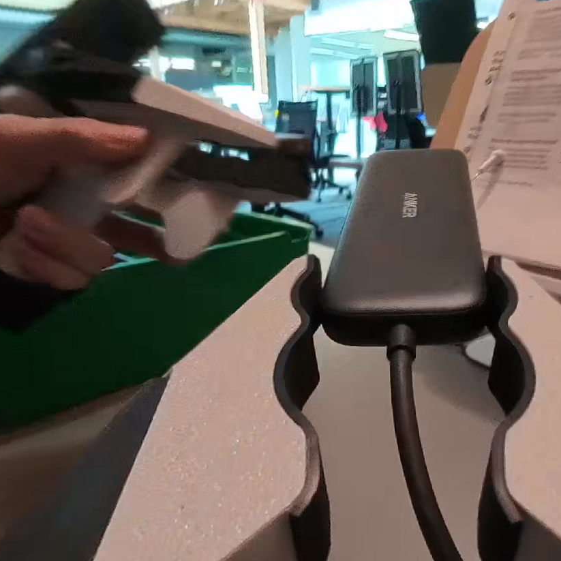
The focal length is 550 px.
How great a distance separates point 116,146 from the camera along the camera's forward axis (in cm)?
26.0

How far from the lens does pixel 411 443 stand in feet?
0.334

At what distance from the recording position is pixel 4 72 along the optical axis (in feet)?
0.999

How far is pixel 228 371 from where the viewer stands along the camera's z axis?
96 mm

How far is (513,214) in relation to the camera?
14.90 inches

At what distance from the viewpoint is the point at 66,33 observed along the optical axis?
33.4 cm

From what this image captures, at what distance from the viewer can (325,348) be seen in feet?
1.683
